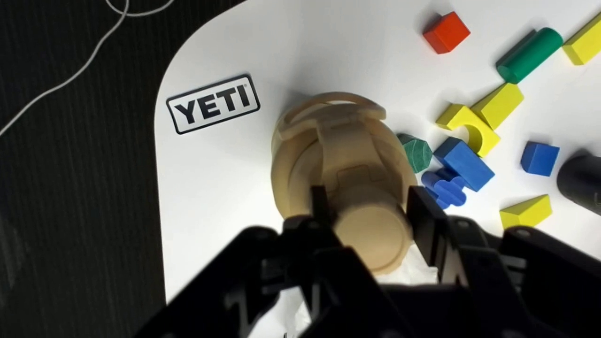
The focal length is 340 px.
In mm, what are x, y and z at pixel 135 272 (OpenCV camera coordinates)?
(-686, 417, 1411)

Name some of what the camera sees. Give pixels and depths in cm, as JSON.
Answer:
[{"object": "YETI sticker", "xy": [211, 108], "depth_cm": 40.2}]

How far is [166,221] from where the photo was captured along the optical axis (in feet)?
1.425

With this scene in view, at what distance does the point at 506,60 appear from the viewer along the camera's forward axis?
38.6 cm

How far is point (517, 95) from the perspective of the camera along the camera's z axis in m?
0.402

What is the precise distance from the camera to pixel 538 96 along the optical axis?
1.348 ft

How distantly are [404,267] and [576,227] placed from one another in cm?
25.0

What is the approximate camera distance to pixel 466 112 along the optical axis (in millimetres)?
382

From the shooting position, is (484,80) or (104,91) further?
(104,91)

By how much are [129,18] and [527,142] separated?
3.988 feet

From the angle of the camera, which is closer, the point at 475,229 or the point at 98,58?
the point at 475,229

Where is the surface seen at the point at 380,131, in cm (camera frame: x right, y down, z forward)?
(4.4, -2.3, 19.8)

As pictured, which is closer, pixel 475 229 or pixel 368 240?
pixel 475 229

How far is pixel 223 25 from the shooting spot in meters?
0.381

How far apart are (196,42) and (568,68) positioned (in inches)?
17.00

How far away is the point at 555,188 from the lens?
0.440m

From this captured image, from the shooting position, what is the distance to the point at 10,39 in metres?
1.160

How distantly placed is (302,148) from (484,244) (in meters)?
0.119
